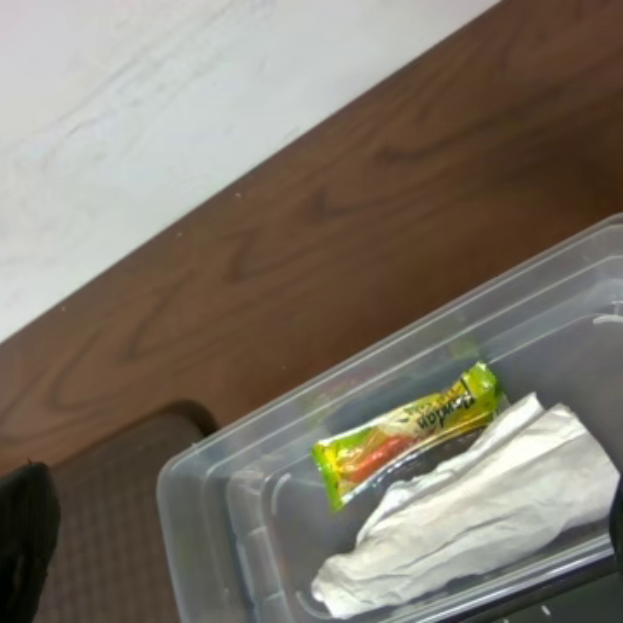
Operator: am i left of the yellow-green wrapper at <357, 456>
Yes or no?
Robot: yes
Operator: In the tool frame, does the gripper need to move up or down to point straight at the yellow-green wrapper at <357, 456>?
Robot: down
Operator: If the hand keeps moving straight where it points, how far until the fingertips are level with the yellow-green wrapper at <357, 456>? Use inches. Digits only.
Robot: 8.8
